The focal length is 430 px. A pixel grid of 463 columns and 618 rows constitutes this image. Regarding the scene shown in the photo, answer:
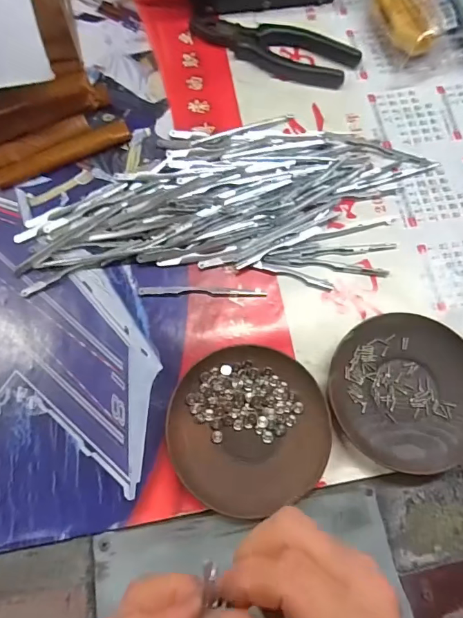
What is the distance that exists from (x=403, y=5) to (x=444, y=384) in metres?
0.35

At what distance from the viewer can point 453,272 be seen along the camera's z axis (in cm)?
37.0

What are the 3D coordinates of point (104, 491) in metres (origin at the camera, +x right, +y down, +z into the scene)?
(-0.090, 0.129, 0.304)

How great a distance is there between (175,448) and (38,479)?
100 millimetres

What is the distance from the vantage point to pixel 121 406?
0.32 m

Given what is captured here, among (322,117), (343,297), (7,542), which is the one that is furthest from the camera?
(322,117)

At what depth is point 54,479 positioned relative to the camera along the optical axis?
0.31 metres

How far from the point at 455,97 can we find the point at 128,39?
0.33m

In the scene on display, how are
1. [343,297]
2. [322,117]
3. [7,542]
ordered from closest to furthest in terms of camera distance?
[7,542], [343,297], [322,117]

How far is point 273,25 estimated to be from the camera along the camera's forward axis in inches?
16.73

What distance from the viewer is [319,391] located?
0.32 metres

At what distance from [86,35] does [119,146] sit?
13.9 cm

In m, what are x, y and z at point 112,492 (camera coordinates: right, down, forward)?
(-0.084, 0.130, 0.304)

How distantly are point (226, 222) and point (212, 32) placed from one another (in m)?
0.21

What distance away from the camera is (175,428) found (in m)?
0.31

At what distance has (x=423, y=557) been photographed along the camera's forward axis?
0.30m

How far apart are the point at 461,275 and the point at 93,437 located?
1.074 feet

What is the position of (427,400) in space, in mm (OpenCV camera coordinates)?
(149, 70, 327)

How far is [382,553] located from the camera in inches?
11.34

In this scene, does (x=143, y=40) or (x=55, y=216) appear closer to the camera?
(x=55, y=216)

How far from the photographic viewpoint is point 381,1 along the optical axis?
0.42 metres

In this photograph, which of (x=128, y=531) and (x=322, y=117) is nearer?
(x=128, y=531)
